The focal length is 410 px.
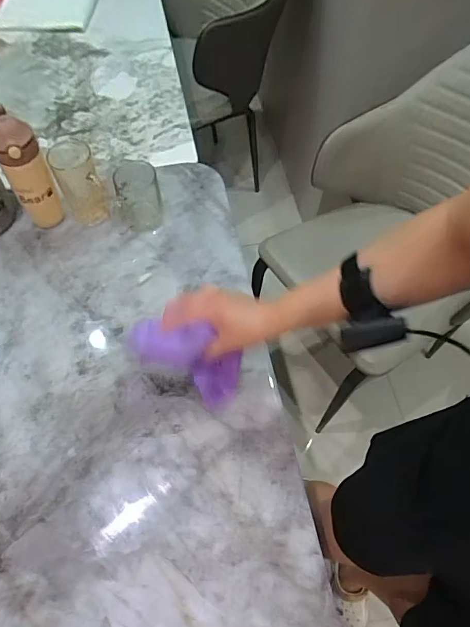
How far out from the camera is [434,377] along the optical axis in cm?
151.7

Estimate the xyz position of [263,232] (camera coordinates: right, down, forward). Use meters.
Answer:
(0.119, -0.305, 2.134)

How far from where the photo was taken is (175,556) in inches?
18.85

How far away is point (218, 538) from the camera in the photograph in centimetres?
49.8

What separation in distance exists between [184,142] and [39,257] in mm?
450

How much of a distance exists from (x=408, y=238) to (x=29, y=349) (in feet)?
1.926

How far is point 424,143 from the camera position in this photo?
1.370m

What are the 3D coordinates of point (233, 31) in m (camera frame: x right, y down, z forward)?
(-0.027, -0.844, 1.655)

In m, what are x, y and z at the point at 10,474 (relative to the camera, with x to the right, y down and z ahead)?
(-0.343, 0.250, 0.543)

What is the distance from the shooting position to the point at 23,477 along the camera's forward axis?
54.1cm

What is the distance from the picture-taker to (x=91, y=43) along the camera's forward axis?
1306 millimetres

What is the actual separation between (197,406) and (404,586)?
0.508 metres

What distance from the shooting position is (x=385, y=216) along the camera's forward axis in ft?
4.744

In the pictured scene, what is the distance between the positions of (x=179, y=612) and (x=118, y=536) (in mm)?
133

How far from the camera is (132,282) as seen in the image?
0.784 meters

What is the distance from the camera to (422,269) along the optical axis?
17.40 inches
